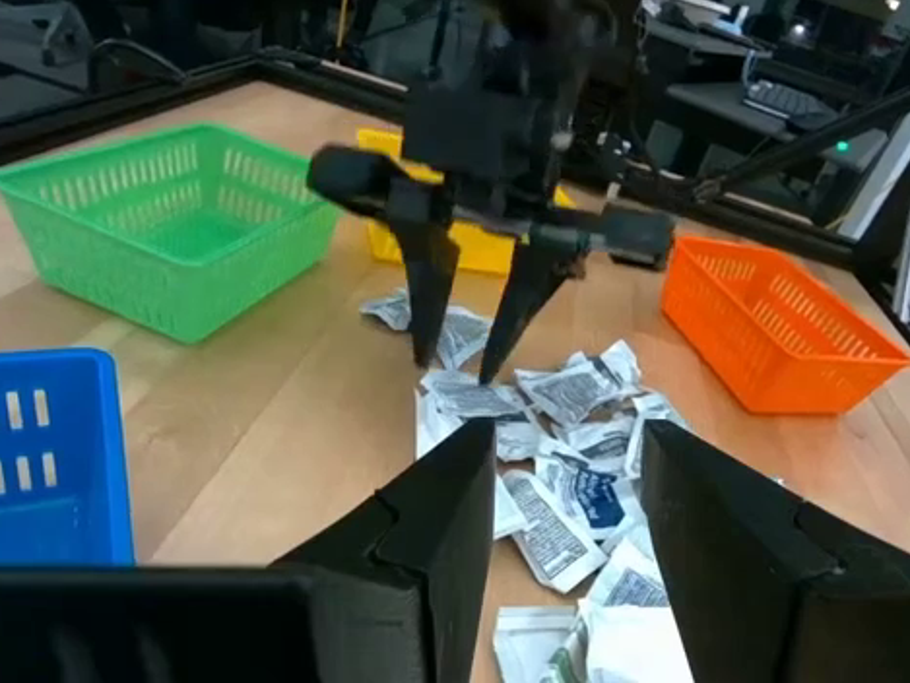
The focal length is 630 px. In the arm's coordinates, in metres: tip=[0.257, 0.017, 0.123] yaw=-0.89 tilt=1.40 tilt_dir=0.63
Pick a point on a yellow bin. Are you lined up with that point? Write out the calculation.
Yellow bin: at (480, 259)
Where the gripper would land, going straight down: below the image
Gap right in the image ≈ 0.002 m
Gap up in the image ≈ 0.328 m
Image right, in the arm's axes = (cos(yaw), sin(yaw)) = (cos(-0.89), sin(-0.89)) = (0.629, -0.777)
Image up, in the arm's axes = (-sin(yaw), cos(yaw)) = (0.777, 0.629)
Move = gap right × image right + gap up × image up = 0.002 × (0.629, -0.777) + 0.328 × (0.777, 0.629) = (0.256, 0.205) m
New position = tip + move = (0.257, 0.017) + (0.256, 0.205) = (0.513, 0.222) m
Length of the move = √(0.256² + 0.205²) = 0.328 m
Lined up (within 0.02 m)? 0.328 ≥ 0.02, so no
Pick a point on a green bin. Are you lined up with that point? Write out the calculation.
Green bin: at (173, 220)
Where the gripper would land, going straight down: below the image
Gap right in the image ≈ -0.195 m
Gap up in the image ≈ 0.297 m
Image right, in the arm's axes = (cos(yaw), sin(yaw)) = (cos(-0.89), sin(-0.89)) = (0.629, -0.777)
Image up, in the arm's axes = (-sin(yaw), cos(yaw)) = (0.777, 0.629)
Move = gap right × image right + gap up × image up = -0.195 × (0.629, -0.777) + 0.297 × (0.777, 0.629) = (0.108, 0.338) m
New position = tip + move = (0.257, 0.017) + (0.108, 0.338) = (0.365, 0.355) m
Length of the move = √(0.108² + 0.338²) = 0.355 m
Lined up (within 0.02 m)? 0.355 ≥ 0.02, so no
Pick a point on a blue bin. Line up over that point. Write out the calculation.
Blue bin: at (0, 427)
Where the gripper would land, going straight down: below the image
Gap right in the image ≈ -0.148 m
Gap up in the image ≈ 0.071 m
Image right, in the arm's axes = (cos(yaw), sin(yaw)) = (cos(-0.89), sin(-0.89)) = (0.629, -0.777)
Image up, in the arm's axes = (-sin(yaw), cos(yaw)) = (0.777, 0.629)
Move = gap right × image right + gap up × image up = -0.148 × (0.629, -0.777) + 0.071 × (0.777, 0.629) = (-0.038, 0.160) m
New position = tip + move = (0.257, 0.017) + (-0.038, 0.160) = (0.219, 0.177) m
Length of the move = √((-0.038)² + 0.160²) = 0.164 m
Already lined up (within 0.02 m)? 0.164 ≥ 0.02, so no
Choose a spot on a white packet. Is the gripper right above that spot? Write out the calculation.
White packet: at (565, 557)
Where the gripper would land, going straight down: below the image
Gap right in the image ≈ 0.049 m
Gap up in the image ≈ 0.086 m
Image right, in the arm's axes = (cos(yaw), sin(yaw)) = (cos(-0.89), sin(-0.89)) = (0.629, -0.777)
Image up, in the arm's axes = (-sin(yaw), cos(yaw)) = (0.777, 0.629)
Move = gap right × image right + gap up × image up = 0.049 × (0.629, -0.777) + 0.086 × (0.777, 0.629) = (0.098, 0.016) m
New position = tip + move = (0.257, 0.017) + (0.098, 0.016) = (0.355, 0.033) m
Length of the move = √(0.098² + 0.016²) = 0.099 m
Lined up (within 0.02 m)? 0.099 ≥ 0.02, so no
